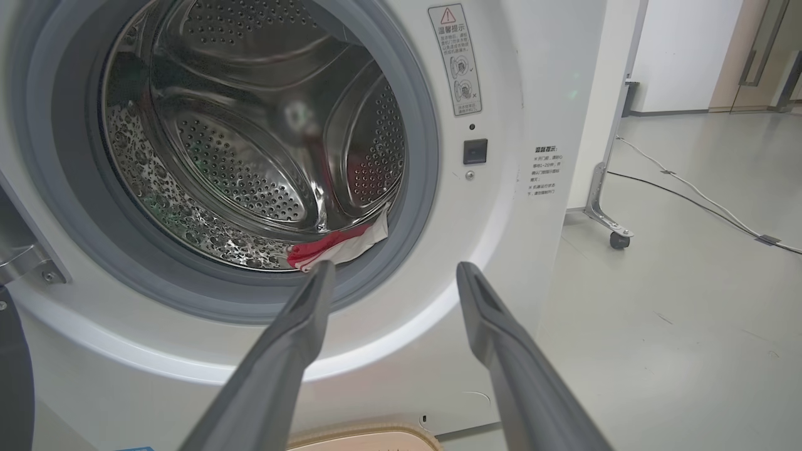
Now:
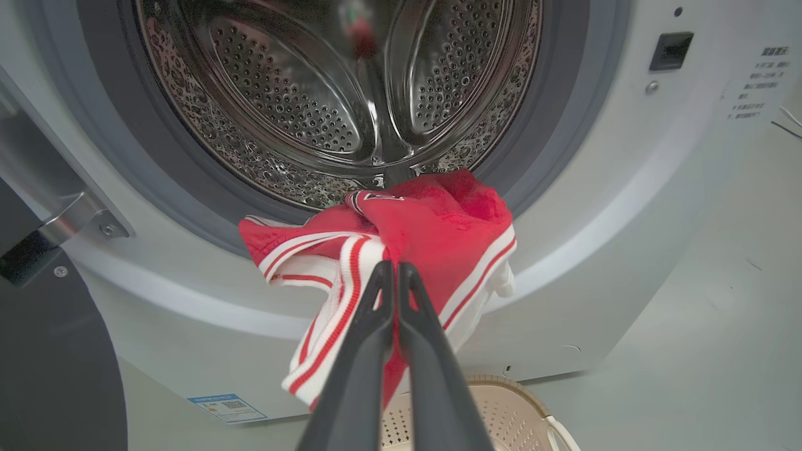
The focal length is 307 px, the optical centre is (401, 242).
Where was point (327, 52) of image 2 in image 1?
[275, 141]
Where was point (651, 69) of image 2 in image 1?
[465, 163]
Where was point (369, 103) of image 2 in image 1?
[313, 182]
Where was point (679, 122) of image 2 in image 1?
[496, 198]
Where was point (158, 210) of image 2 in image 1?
[94, 262]
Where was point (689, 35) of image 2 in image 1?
[485, 141]
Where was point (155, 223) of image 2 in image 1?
[89, 272]
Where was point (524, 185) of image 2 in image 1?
[392, 245]
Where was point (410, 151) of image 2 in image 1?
[350, 222]
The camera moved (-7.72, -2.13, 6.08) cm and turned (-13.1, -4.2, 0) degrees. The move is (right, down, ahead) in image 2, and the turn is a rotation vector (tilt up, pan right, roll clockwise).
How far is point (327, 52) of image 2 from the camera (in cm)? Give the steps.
In image 1: (275, 141)
Lens distortion: small
With the camera's turn undone = (275, 141) rotated by (13.1, 4.2, 0) degrees = (289, 60)
Parallax in x = 289 − 327 = -38 px
Pixels from centre = 289 − 401 = -112 px
Depth = (focal length × move right − pixels from centre × move ahead) / parallax = (307 × (-7.72) − (-112) × 6.08) / (-38) = (-2370.04 − (-680.96)) / (-38) = -1689.08 / (-38) = 44.4 cm
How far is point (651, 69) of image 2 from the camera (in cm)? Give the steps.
In image 1: (465, 163)
Lens distortion: too large to triangulate
Depth by eye ≈ 17.7 cm
